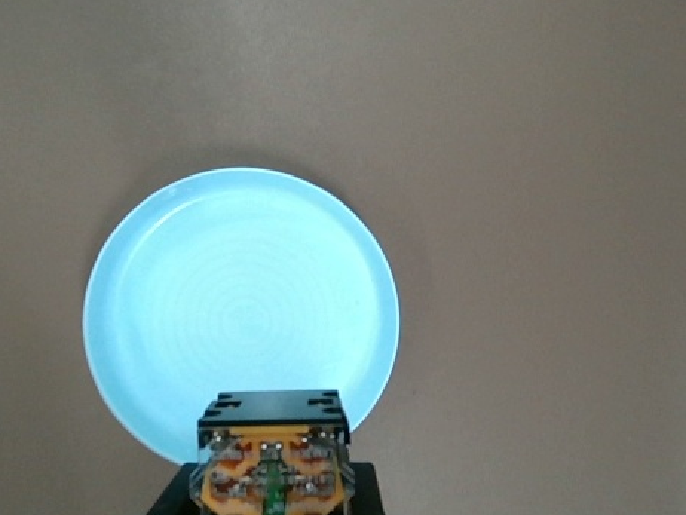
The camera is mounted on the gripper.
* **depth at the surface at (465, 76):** 361 mm
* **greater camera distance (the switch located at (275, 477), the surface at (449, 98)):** the surface at (449, 98)
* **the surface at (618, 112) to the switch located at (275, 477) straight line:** 343 mm
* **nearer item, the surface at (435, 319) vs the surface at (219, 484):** the surface at (219, 484)
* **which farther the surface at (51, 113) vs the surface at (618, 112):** the surface at (618, 112)
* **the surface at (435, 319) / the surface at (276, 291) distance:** 104 mm
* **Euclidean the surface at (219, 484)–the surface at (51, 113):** 275 mm
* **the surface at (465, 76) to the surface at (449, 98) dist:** 17 mm
